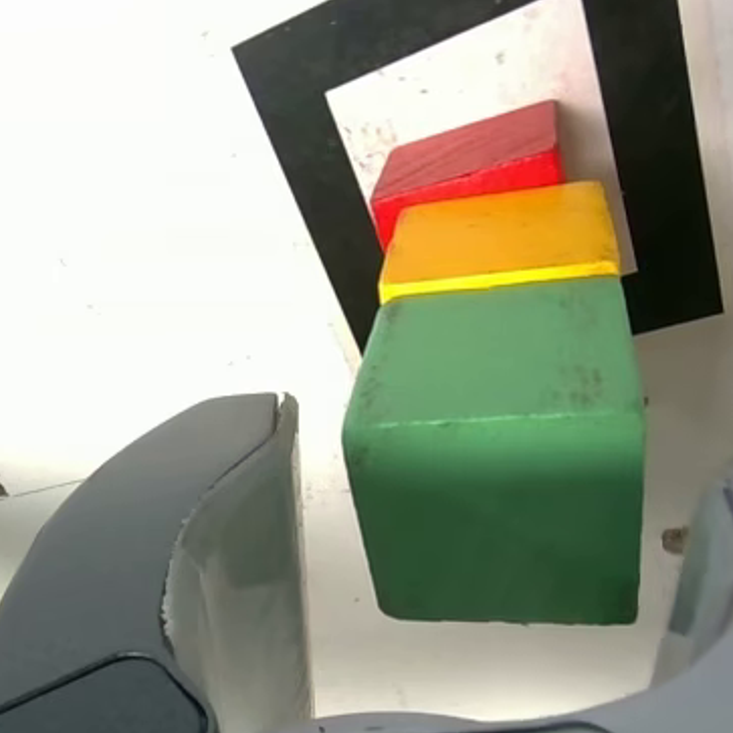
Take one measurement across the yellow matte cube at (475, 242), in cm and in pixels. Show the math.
Physical span: about 4.0 cm
Edge pixels: (387, 252), (612, 227)
Apparent span = sqrt((612 - 387)^2 + (252 - 227)^2) = 226 px
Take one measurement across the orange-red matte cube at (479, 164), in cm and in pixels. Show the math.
Physical span: about 4.1 cm
Edge pixels: (370, 205), (558, 136)
Apparent span = sqrt((558 - 370)^2 + (205 - 136)^2) = 200 px
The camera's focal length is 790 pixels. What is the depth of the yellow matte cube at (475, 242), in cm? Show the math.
Distance from the camera = focal length * physical span / apparent span = 790 * 4.0 / 226 = 14.0 cm
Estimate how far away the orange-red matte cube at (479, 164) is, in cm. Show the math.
Distance from the camera = focal length * physical span / apparent span = 790 * 4.1 / 200 = 16.2 cm
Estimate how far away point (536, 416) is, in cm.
10.0
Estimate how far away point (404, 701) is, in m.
0.339
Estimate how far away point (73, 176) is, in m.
0.226
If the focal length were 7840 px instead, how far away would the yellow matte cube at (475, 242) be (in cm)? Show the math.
Distance from the camera = focal length * physical span / apparent span = 7840 * 4.0 / 226 = 138.8 cm
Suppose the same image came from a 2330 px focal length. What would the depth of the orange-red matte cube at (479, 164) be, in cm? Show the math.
Distance from the camera = focal length * physical span / apparent span = 2330 * 4.1 / 200 = 47.8 cm
